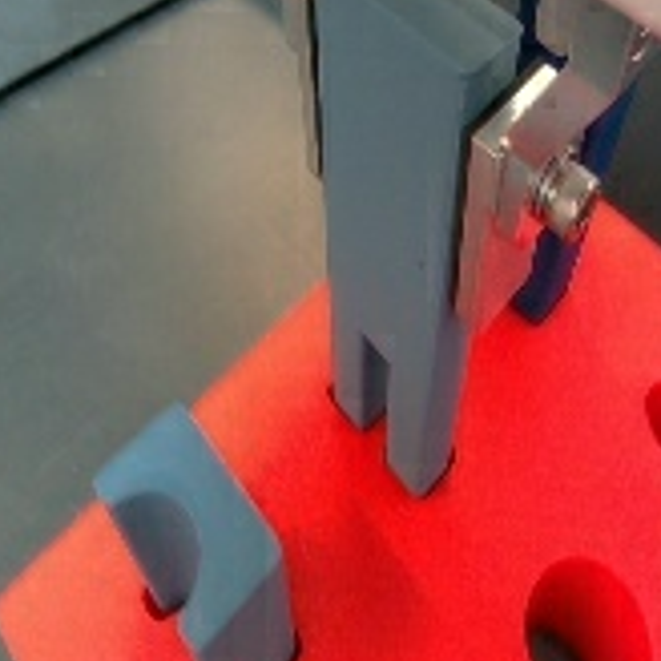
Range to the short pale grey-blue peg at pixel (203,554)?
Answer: Roughly 13.3 cm.
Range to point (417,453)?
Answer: Roughly 17.7 cm.
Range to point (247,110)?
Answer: Roughly 34.8 cm.
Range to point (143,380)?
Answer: Roughly 27.1 cm.
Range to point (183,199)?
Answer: Roughly 31.9 cm.
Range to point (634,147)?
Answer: Roughly 28.5 cm.
